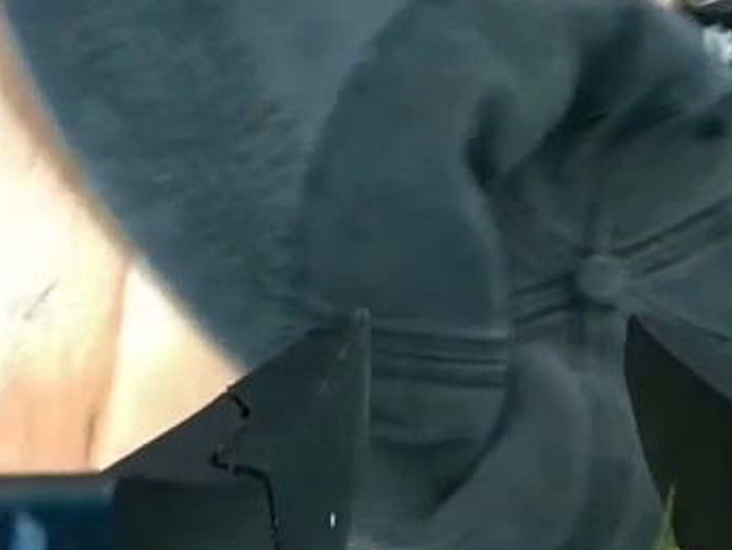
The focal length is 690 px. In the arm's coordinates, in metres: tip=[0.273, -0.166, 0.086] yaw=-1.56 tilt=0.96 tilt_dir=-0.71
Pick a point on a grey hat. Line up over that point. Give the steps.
Grey hat: at (412, 132)
Where the gripper would land: (202, 385)
Offset right in the picture ≈ 0.029 m
Offset up in the picture ≈ 0.066 m
Picture right, in the arm's axes = (cos(yaw), sin(yaw)) = (cos(-1.56), sin(-1.56)) = (0.011, -1.000)
Picture up, in the arm's axes = (-sin(yaw), cos(yaw)) = (1.000, 0.011)
Move = offset right × picture right + offset up × picture up = 0.029 × (0.011, -1.000) + 0.066 × (1.000, 0.011) = (0.066, -0.028) m
Goal = tip + move = (0.273, -0.166) + (0.066, -0.028) = (0.339, -0.194) m
Distance to move = √(0.066² + (-0.028)²) = 0.072 m
Lined up already (within 0.02 m)? 0.072 ≥ 0.02, so no
